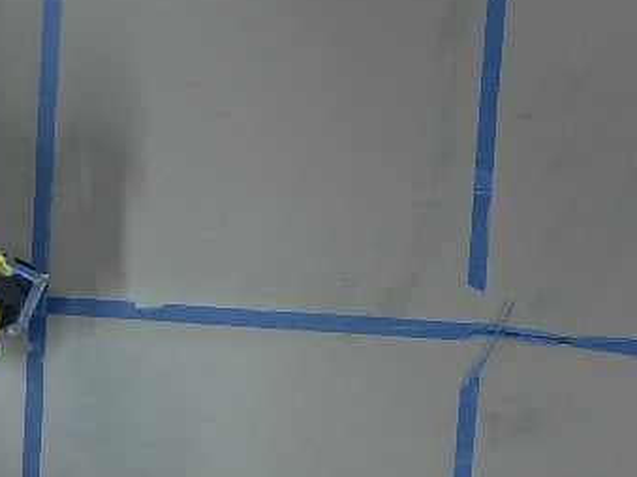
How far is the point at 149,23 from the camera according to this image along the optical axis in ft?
1.643

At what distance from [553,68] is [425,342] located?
0.165m

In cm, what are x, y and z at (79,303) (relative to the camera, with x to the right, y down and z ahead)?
(-13.3, 3.7, 49.6)

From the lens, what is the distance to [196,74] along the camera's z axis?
0.497 meters

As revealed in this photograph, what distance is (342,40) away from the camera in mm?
491

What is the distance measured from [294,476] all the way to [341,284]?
0.363ft

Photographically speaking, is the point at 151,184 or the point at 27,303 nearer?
the point at 27,303

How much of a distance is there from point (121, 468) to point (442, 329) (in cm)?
19.7

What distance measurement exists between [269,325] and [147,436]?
93mm

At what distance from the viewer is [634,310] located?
1.541 ft

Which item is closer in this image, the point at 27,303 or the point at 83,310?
the point at 27,303

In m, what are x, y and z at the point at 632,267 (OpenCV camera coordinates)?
(0.172, 0.016, 0.471)

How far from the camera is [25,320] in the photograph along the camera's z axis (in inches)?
17.91

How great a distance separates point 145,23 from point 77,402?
0.704ft

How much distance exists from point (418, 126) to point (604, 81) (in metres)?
0.104

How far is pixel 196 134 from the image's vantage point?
49.6 centimetres

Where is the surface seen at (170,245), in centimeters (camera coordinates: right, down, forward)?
(-8.2, 0.4, 49.4)

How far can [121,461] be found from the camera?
0.489 metres

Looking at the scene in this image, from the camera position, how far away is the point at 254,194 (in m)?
0.491

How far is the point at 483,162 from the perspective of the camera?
48.1 centimetres
